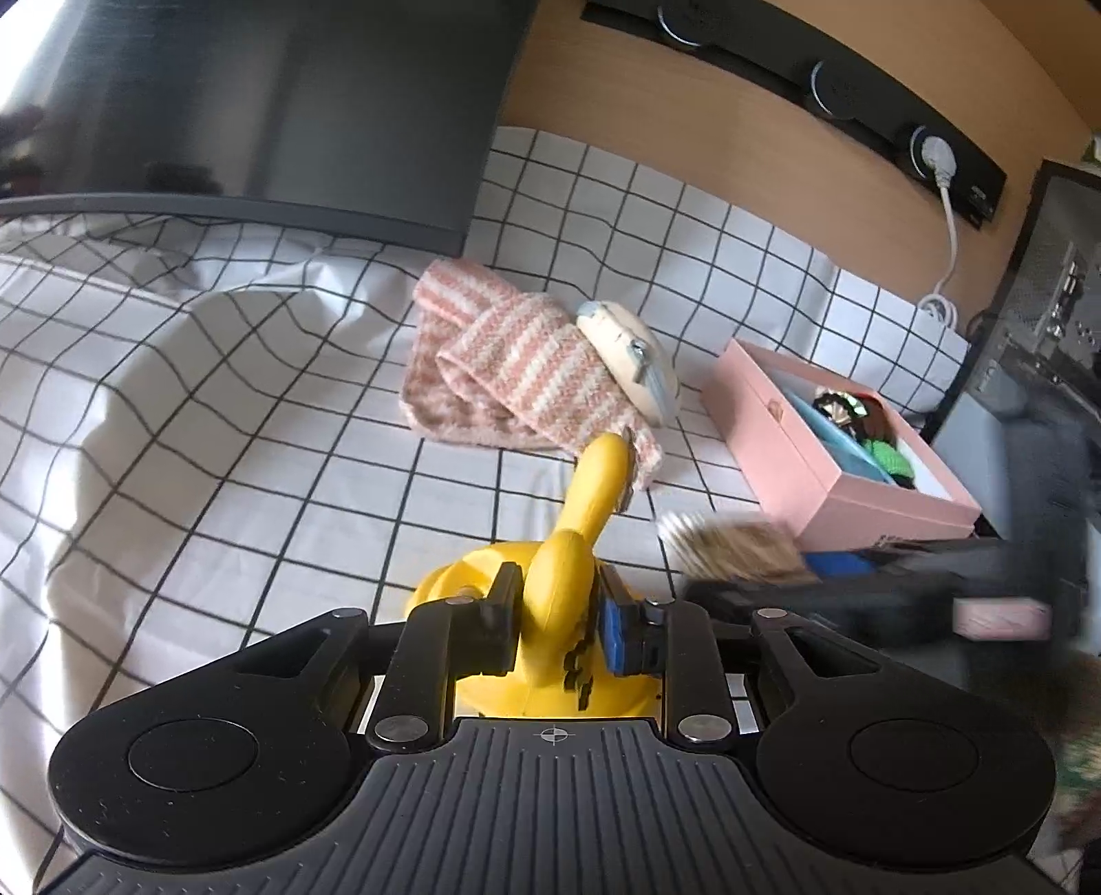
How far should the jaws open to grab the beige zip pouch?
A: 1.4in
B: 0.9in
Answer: A
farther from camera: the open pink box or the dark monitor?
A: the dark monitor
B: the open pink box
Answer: B
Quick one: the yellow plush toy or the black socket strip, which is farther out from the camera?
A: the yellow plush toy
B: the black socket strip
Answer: B
